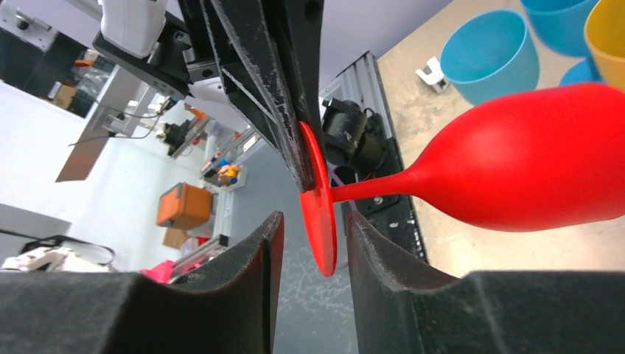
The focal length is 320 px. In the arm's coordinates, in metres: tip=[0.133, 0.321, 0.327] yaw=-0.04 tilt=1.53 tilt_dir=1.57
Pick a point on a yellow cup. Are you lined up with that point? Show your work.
Yellow cup: at (604, 29)
Spot straight below the gripper: (315, 215)
Offset right in the image ~ 0.163 m
Offset up in the image ~ 0.173 m
Image right, in the arm's axes = (cos(yaw), sin(yaw)) = (cos(-0.04), sin(-0.04)) = (0.999, -0.040)
Image up, in the arm's axes = (-sin(yaw), cos(yaw)) = (0.040, 0.999)
Move = offset right * image right + offset up * image up = 0.163 * (0.999, -0.040) + 0.173 * (0.040, 0.999) = (0.170, 0.166) m
New position = tip + move = (0.133, 0.321) + (0.170, 0.166) = (0.303, 0.487) m
Length of the move = sqrt(0.170**2 + 0.166**2) = 0.238 m
Lined up (within 0.02 m)? 0.238 >= 0.02, so no
